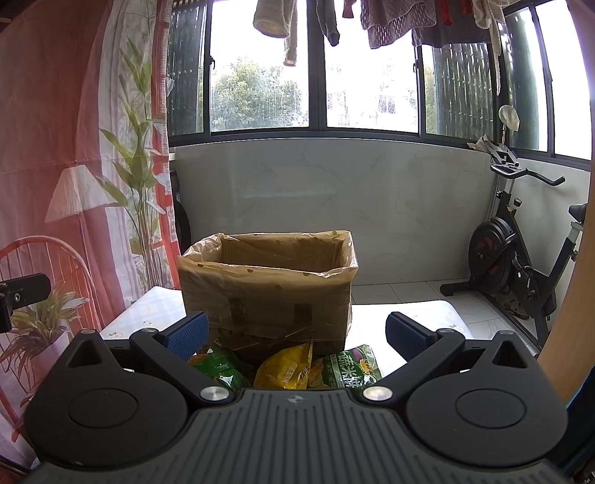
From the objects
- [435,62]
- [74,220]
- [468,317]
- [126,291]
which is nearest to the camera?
[74,220]

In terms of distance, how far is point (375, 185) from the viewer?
167.8 centimetres

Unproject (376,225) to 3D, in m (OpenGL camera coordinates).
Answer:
(0.532, 0.134, -1.762)

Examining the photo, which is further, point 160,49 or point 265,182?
point 265,182

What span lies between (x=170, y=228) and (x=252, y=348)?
0.732 meters

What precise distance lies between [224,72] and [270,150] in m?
0.666

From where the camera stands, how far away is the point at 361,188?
168.0cm

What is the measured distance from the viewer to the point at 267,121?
5.519ft

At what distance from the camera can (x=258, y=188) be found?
65.91 inches

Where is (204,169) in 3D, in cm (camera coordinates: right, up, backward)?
(-56.3, 47.7, -162.8)

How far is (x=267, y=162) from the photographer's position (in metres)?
1.624

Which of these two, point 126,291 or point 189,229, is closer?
point 126,291

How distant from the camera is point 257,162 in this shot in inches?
63.91

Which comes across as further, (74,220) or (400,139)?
(400,139)

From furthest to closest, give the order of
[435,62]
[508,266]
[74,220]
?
[435,62] > [508,266] > [74,220]

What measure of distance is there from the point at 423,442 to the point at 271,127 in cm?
184.9

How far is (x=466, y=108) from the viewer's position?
65.80 inches

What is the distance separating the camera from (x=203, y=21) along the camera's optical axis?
55.66 inches

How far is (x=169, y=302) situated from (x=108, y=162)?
1.484 feet

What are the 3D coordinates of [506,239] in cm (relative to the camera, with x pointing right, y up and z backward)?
(123.7, 3.9, -129.0)

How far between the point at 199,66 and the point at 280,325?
187.0cm

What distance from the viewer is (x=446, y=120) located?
169.3 cm

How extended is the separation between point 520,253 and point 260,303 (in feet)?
5.046
